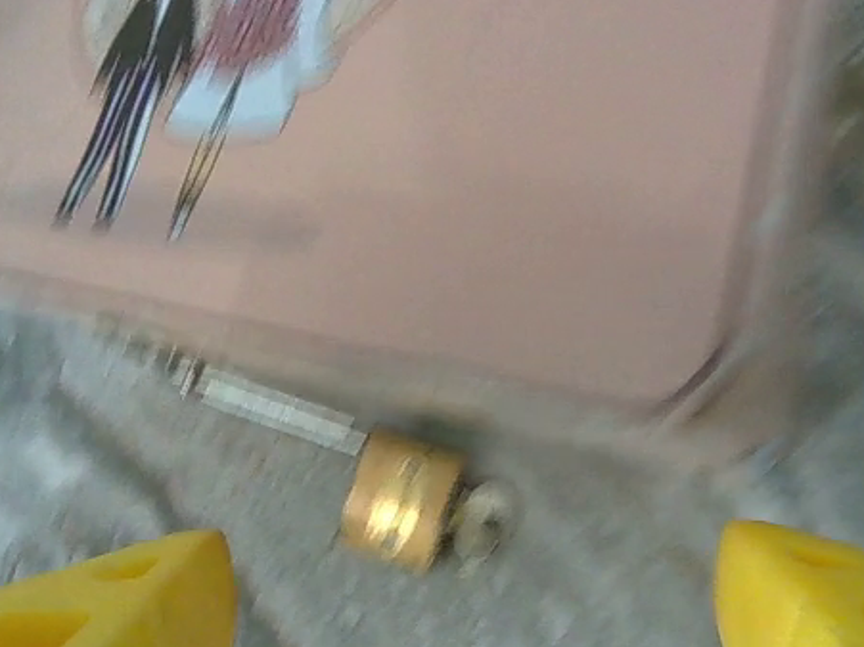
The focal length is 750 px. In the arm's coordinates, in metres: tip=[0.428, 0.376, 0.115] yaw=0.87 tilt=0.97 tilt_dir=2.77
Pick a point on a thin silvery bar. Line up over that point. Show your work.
Thin silvery bar: pixel (263, 401)
Spot straight below the gripper: (649, 589)
Error right in the picture ≈ -0.113 m
Error up in the picture ≈ 0.056 m
Picture right, in the arm's axes = (cos(yaw), sin(yaw)) = (cos(0.87), sin(0.87)) = (0.645, 0.764)
Picture up, in the arm's axes = (-sin(yaw), cos(yaw)) = (-0.764, 0.645)
Move = error right × picture right + error up × picture up = -0.113 × (0.645, 0.764) + 0.056 × (-0.764, 0.645) = (-0.116, -0.050) m
New position = tip + move = (0.428, 0.376) + (-0.116, -0.050) = (0.312, 0.326) m
Length of the move = √((-0.116)² + (-0.050)²) = 0.126 m
Lined up already (within 0.02 m)? 0.126 ≥ 0.02, so no
